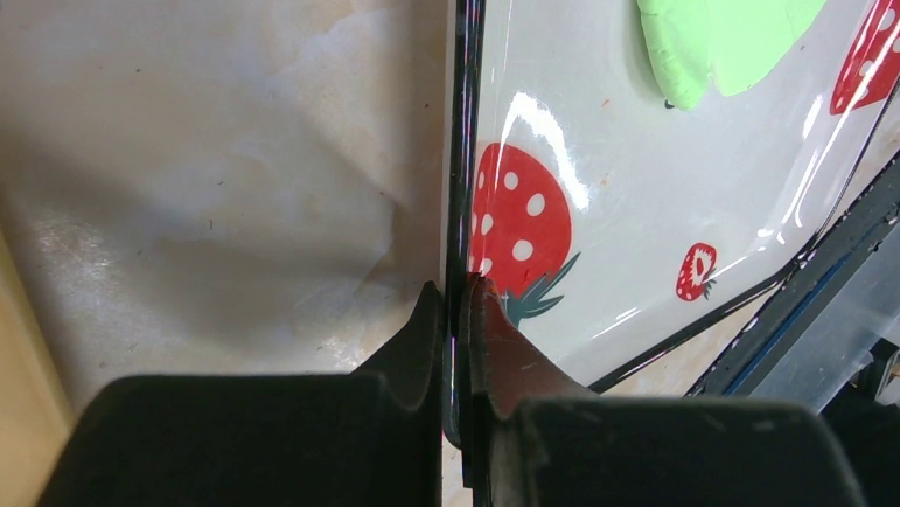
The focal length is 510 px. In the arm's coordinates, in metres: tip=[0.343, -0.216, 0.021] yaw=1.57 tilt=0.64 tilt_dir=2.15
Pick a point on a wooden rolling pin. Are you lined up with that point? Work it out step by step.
Wooden rolling pin: pixel (14, 414)
Spot straight below the gripper: (446, 277)
Offset right in the image ≈ -0.103 m
Offset up in the image ≈ 0.009 m (as if seen from straight overhead; perspective puts the point's pixel below the landing spot)
Image right, in the arm's axes = (cos(yaw), sin(yaw)) = (cos(1.57), sin(1.57)) = (0.001, 1.000)
Image up, in the arm's axes = (-sin(yaw), cos(yaw)) = (-1.000, 0.001)
Move = offset right * image right + offset up * image up = -0.103 * (0.001, 1.000) + 0.009 * (-1.000, 0.001) = (-0.009, -0.103) m
Goal = tip + move = (0.343, -0.216) + (-0.009, -0.103) = (0.334, -0.319) m
Distance to move = sqrt((-0.009)^2 + (-0.103)^2) = 0.103 m
Lined up (within 0.02 m)? 0.103 >= 0.02, so no
